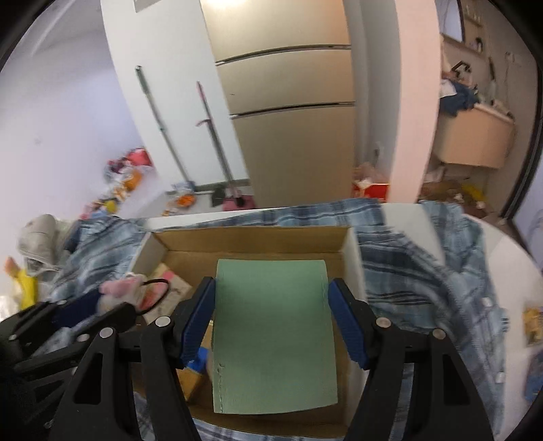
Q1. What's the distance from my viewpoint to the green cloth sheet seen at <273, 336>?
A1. The camera is separated from the green cloth sheet seen at <273, 336> by 10.5 centimeters.

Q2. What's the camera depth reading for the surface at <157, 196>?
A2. Along the camera's viewing axis, the surface at <157, 196> is 184.4 centimeters out.

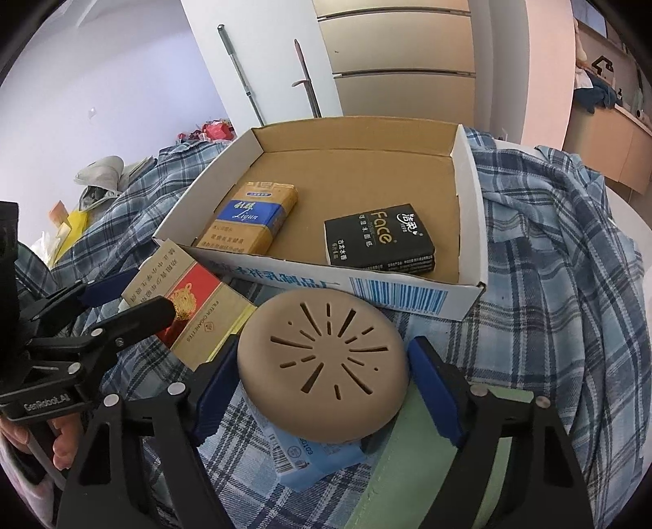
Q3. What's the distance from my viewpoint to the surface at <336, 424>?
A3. The camera is separated from the surface at <336, 424> by 8.1 centimeters.

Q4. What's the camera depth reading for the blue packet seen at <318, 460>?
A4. Along the camera's viewing axis, the blue packet seen at <318, 460> is 8.3 centimeters out.

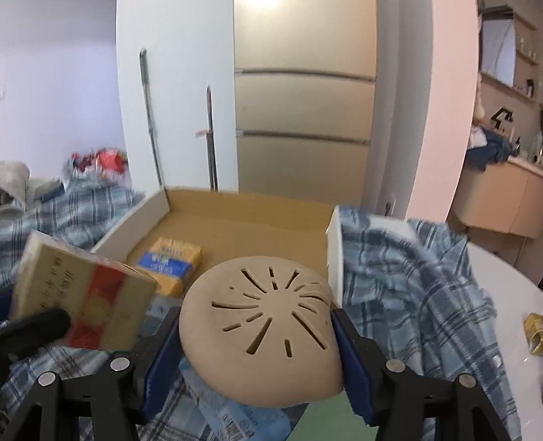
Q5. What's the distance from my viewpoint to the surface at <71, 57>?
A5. The camera is separated from the surface at <71, 57> by 189.2 centimeters.

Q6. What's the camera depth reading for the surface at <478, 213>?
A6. Along the camera's viewing axis, the surface at <478, 213> is 106.4 centimeters out.

